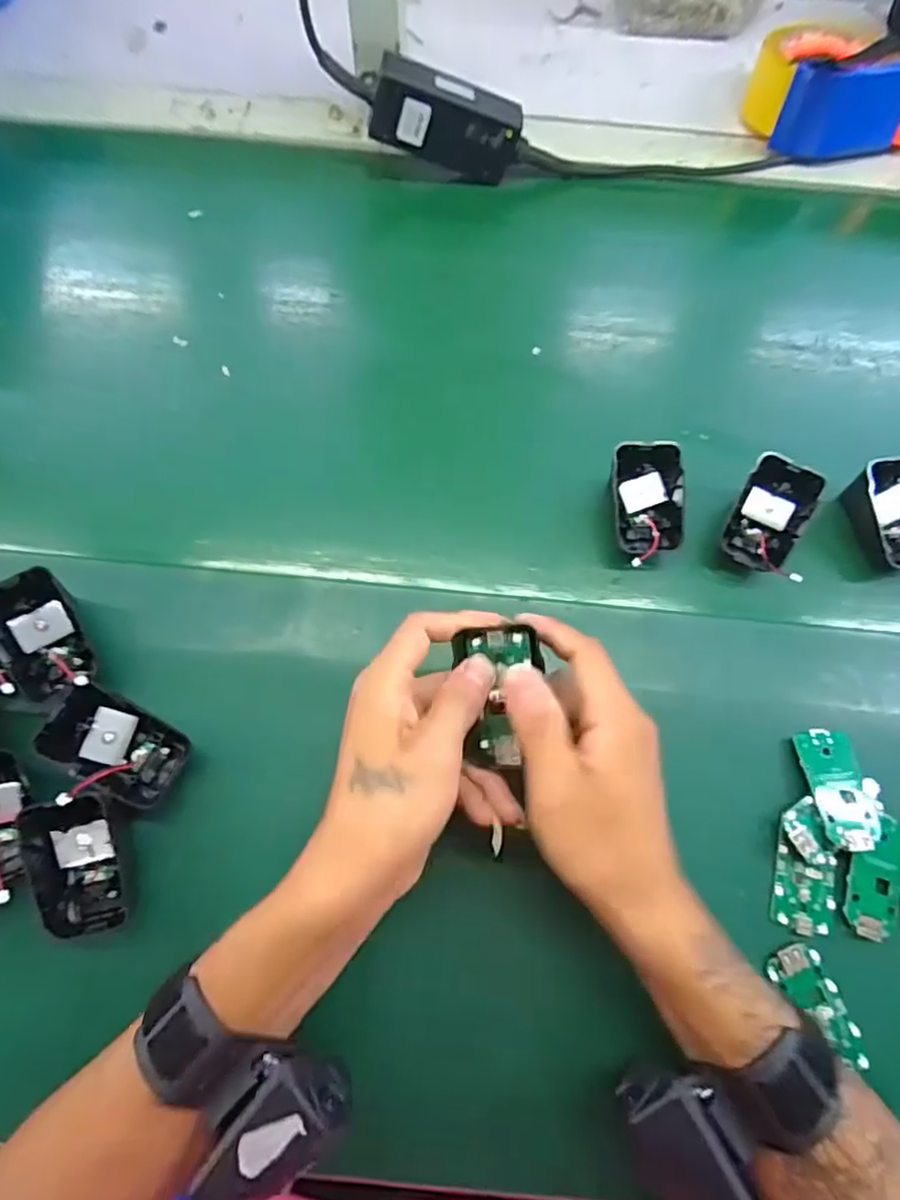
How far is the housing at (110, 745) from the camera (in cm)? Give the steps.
Edges: (55, 711), (176, 782)
True size: about 7.5 cm
Size in pixels = sqrt((176 - 55)^2 + (782 - 711)^2) = 140 px
Focal length: about 620 px
Depth = focal length * true size / size in pixels = 620 * 7.5 / 140 = 33.2 cm
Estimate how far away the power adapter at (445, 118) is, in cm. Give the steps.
Edges: (374, 89), (517, 150)
True size: about 12.1 cm
Size in pixels = sqrt((517 - 374)^2 + (150 - 89)^2) = 155 px
Depth = focal length * true size / size in pixels = 620 * 12.1 / 155 = 48.4 cm
